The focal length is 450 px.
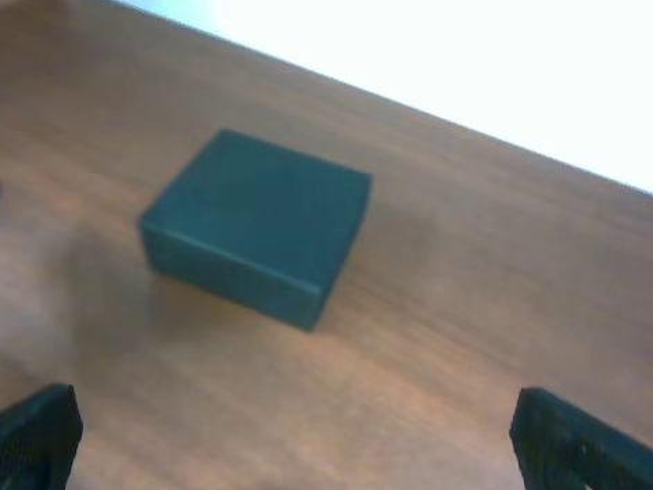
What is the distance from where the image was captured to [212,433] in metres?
0.41

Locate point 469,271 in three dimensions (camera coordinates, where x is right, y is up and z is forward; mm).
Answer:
(175, -33, 568)

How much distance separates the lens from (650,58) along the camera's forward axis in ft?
2.02

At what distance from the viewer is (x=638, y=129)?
67.1 cm

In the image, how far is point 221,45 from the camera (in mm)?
865

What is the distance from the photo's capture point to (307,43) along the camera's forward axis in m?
0.82

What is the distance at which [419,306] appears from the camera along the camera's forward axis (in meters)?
0.53

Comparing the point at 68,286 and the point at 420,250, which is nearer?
the point at 68,286

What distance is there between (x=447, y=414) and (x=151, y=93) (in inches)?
25.84

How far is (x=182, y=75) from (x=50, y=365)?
0.55m

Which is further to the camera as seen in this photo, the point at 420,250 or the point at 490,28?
the point at 490,28

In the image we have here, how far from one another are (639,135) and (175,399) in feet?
2.34

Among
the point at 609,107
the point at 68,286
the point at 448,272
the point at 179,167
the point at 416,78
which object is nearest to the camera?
the point at 68,286

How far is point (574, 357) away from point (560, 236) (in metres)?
0.18

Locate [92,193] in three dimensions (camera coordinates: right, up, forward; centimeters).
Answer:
(-31.3, 6.8, 57.8)

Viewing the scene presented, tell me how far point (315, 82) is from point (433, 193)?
0.32 meters

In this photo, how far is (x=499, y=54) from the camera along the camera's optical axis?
690 millimetres

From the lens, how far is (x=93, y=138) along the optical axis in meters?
0.65

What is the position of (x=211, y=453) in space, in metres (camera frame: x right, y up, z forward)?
(-0.103, -0.186, 0.395)

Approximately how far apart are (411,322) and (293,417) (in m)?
0.17

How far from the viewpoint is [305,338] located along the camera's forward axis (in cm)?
48.0

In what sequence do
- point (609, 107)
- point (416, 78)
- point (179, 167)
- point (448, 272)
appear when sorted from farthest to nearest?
point (416, 78) → point (609, 107) → point (179, 167) → point (448, 272)

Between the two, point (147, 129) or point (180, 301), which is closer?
point (180, 301)
